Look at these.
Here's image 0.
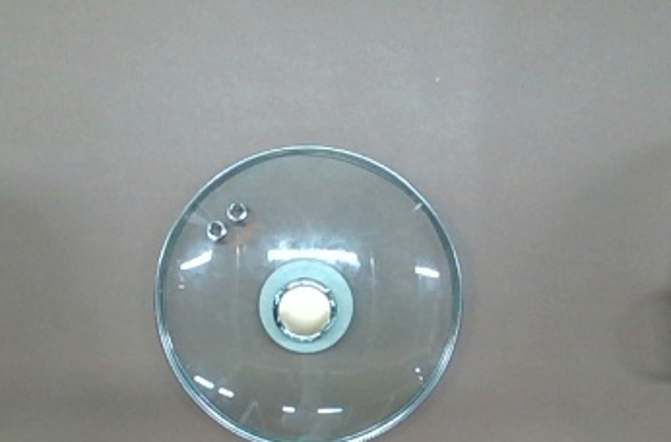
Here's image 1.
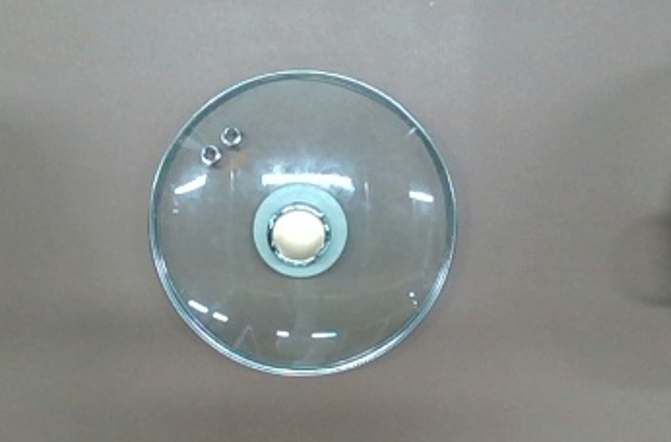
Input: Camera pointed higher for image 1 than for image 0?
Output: No
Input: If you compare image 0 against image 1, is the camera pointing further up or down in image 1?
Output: Down
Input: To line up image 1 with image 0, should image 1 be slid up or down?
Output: Down
